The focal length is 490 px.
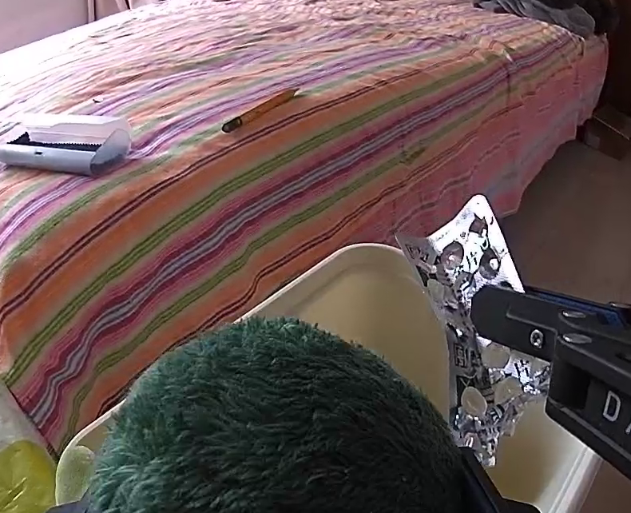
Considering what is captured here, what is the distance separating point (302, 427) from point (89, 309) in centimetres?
29.5

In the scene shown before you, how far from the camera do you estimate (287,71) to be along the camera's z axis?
0.597 m

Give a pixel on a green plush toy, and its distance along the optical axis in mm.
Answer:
[279,467], 69 mm

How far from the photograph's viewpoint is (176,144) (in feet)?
1.382

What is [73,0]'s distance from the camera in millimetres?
2367

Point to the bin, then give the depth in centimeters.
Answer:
(367, 268), 28.0 centimeters

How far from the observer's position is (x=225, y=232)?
0.416 metres

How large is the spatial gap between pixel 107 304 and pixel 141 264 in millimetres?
40

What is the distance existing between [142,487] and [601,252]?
50.70 inches

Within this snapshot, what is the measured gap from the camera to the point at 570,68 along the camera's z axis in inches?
44.09

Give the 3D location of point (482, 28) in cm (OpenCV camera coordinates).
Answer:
(38.4, -54.0, 101.2)

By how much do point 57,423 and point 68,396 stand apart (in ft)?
0.080

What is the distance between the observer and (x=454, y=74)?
691 millimetres

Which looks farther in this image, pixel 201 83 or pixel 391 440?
pixel 201 83

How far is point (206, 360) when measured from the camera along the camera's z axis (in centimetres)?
8.6

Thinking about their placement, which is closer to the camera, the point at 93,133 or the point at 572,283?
the point at 93,133

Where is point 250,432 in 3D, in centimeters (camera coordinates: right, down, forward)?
(-1.0, 2.7, 7.3)

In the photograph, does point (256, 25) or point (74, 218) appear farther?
point (256, 25)

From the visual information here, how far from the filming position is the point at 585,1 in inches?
50.32
